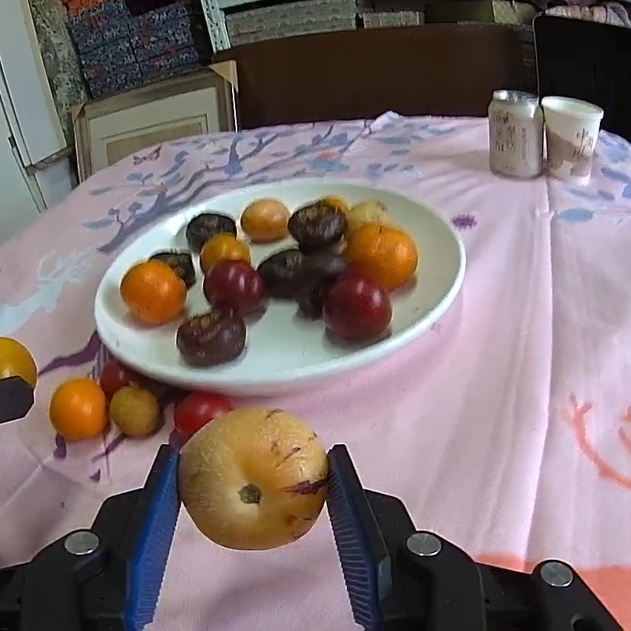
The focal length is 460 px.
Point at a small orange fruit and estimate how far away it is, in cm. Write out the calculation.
Position in the image: (150, 287)
Endpoints: (133, 313), (174, 271)
Span in the image = sqrt((174 - 133)^2 + (313 - 271)^2) = 59 px
Real span: about 3.9 cm
Distance from the camera = focal length * real span / span in the image = 460 * 3.9 / 59 = 30.4 cm
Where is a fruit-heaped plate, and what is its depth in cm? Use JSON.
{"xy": [291, 354], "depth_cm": 26.7}
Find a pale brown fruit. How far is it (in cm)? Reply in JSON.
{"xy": [253, 471], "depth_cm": 11.1}
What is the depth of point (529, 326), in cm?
24.6
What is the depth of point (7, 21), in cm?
110.6
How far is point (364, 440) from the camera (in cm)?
21.7
